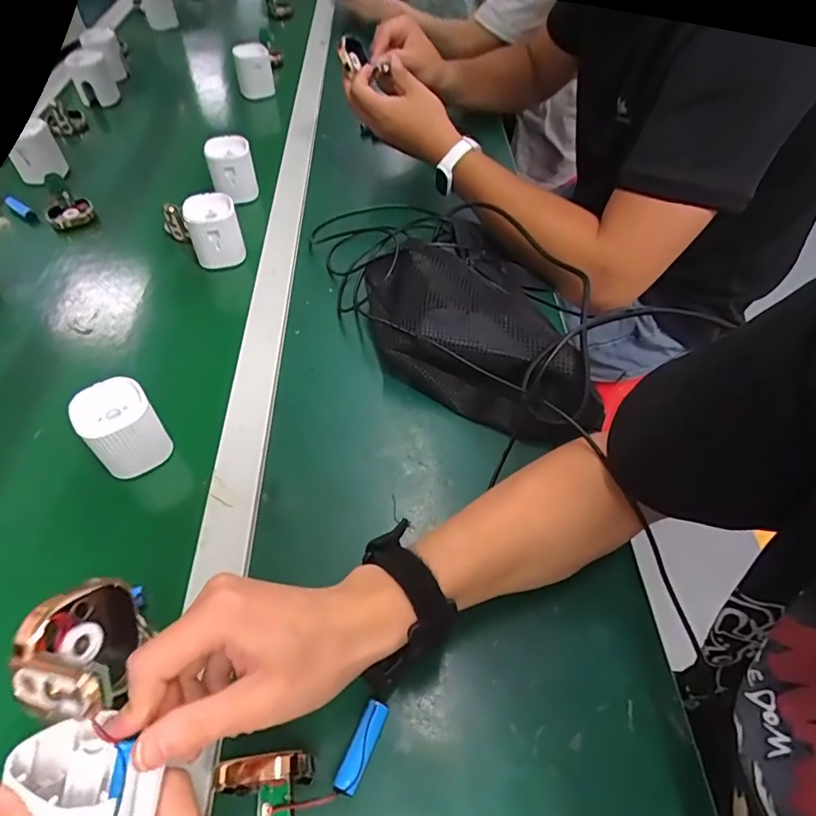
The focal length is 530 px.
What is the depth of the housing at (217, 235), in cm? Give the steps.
Edges: (203, 193), (224, 269)
Physical span ≈ 9.1 cm
Apparent span = √((224 - 203)² + (269 - 193)²) = 79 px
Depth = focal length · physical span / apparent span = 530 · 9.1 / 79 = 61.1 cm
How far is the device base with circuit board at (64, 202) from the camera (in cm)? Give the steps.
Edges: (56, 175), (56, 231)
Physical span ≈ 7.3 cm
Apparent span = 231 - 175 = 56 px
Depth = focal length · physical span / apparent span = 530 · 7.3 / 56 = 69.1 cm
